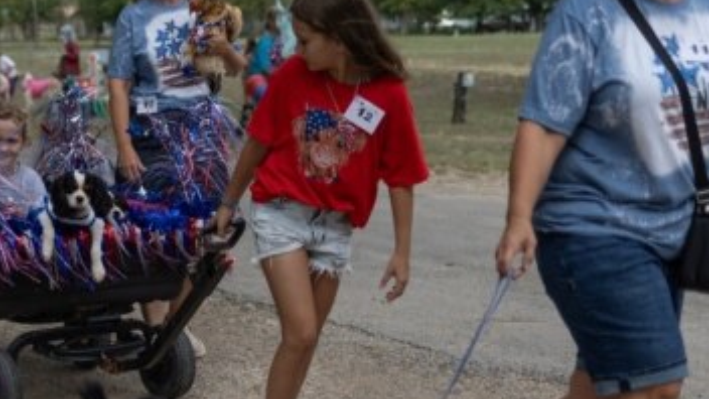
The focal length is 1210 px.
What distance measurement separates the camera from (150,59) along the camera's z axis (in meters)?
5.40

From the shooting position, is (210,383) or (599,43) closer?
(599,43)

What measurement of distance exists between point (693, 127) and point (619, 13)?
35 cm

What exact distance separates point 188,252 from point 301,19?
1.48 m

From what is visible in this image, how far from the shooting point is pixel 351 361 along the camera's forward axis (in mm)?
5933

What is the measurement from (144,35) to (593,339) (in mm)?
2878

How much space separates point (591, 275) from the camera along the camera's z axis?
3.18 metres

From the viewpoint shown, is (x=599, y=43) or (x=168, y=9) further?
(x=168, y=9)

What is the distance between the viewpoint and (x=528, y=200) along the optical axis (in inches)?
122

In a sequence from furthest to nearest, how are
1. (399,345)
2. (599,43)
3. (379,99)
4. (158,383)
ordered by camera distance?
(399,345) → (158,383) → (379,99) → (599,43)

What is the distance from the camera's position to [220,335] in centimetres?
639

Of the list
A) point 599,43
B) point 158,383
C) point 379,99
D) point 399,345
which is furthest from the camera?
point 399,345

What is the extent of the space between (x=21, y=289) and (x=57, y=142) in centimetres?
135

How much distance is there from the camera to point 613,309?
3159mm

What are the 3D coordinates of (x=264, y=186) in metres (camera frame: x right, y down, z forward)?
(-0.30, -0.04, 3.98)

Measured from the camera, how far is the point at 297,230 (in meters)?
3.94

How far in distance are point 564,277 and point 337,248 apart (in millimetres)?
991

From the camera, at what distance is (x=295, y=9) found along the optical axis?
3.81m

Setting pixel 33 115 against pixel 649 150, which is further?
pixel 33 115

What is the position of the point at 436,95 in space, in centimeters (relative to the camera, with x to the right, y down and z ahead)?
(182, -233, 2745)

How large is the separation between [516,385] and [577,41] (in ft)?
8.95

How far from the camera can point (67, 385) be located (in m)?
5.43

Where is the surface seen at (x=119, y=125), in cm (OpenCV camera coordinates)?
(-105, -33, 538)
